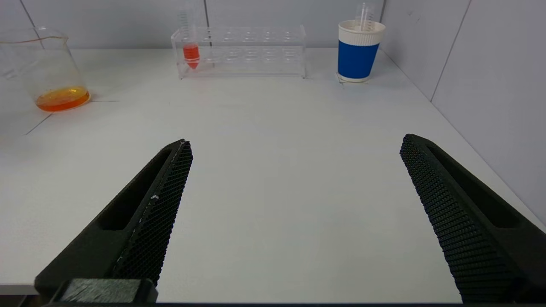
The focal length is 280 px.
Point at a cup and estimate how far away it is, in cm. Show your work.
Pixel: (359, 41)
Endpoints: (361, 31), (361, 82)
Size in pixels = 82 - 31 = 51 px
Physical size ~ 8.8 cm
Depth = focal length * physical size / size in pixels = 280 * 8.8 / 51 = 48.3 cm
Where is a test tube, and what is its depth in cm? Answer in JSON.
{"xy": [363, 22], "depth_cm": 48.8}
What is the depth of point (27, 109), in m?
0.431
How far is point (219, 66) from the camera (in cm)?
52.9
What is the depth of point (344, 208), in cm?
27.7
